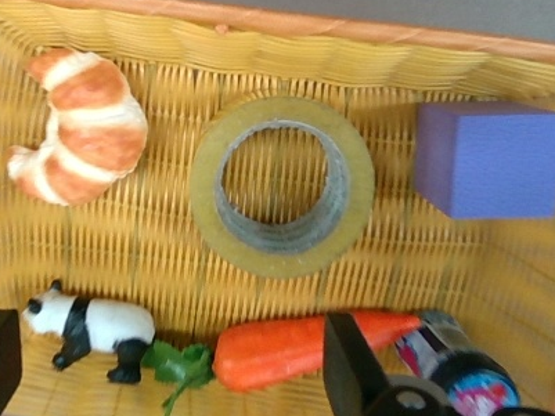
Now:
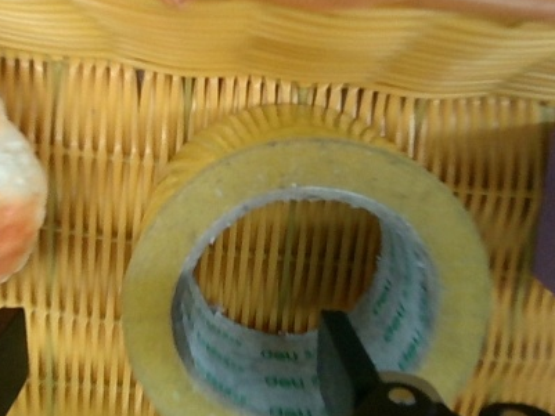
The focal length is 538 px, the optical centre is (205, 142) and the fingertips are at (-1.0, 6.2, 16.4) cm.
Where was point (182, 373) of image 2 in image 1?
[218, 220]
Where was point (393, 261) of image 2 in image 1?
[332, 173]
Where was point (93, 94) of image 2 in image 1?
[170, 83]
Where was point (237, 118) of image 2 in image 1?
[248, 96]
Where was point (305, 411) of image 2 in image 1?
[282, 247]
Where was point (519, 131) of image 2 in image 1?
[402, 107]
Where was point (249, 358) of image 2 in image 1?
[253, 230]
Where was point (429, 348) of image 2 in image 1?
[344, 208]
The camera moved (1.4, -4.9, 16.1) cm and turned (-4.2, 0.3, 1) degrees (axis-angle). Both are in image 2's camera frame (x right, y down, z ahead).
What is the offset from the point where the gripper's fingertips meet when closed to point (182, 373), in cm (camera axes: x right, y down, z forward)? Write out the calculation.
Match in image 1: (218, 220)
Lens distortion: small
With the camera's turn undone = (218, 220) rotated by (4.2, -0.3, -1) degrees = (216, 180)
Parallax in y = 180 - 373 = -193 px
Pixels from centre = 180 - 142 = 38 px
Depth = (focal length * move down - pixels from centre * move ahead) / parallax = (538 * (-4.9) - 38 * 16.1) / (-193) = (-2636.2 - 611.8) / (-193) = -3248 / (-193) = 16.8 cm
Right of the camera = (x - centre x) * depth / focal length = (182 - 205) * 16.8 / 538 = -0.7 cm
Down from the camera = (y - centre y) * depth / focal length = (373 - 142) * 16.8 / 538 = 7.2 cm
From the fingertips = (right, down, depth) - fingertips = (-0.7, 7.2, 16.8) - (-1.0, 6.2, 16.4) = (0.3, 1.0, 0.4) cm
Would the fingertips close on that exact spot? maybe
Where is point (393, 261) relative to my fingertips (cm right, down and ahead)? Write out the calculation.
Match in image 1: (332, 173)
Lens distortion: small
With the camera's turn undone = (332, 173) rotated by (4.2, -0.3, -1) degrees = (329, 131)
Parallax in y = 131 - 261 = -130 px
Pixels from centre = 131 - 142 = -11 px
Depth = (focal length * move down - pixels from centre * move ahead) / parallax = (538 * (-4.9) - (-11) * 16.1) / (-130) = (-2636.2 - (-177.1)) / (-130) = -2459.1 / (-130) = 18.9 cm
Right of the camera = (x - centre x) * depth / focal length = (393 - 205) * 18.9 / 538 = 6.6 cm
Down from the camera = (y - centre y) * depth / focal length = (261 - 142) * 18.9 / 538 = 4.2 cm
From the fingertips = (right, down, depth) - fingertips = (6.6, 4.2, 18.9) - (-1.0, 6.2, 16.4) = (7.6, -2.0, 2.5) cm
Would the fingertips close on that exact spot? no
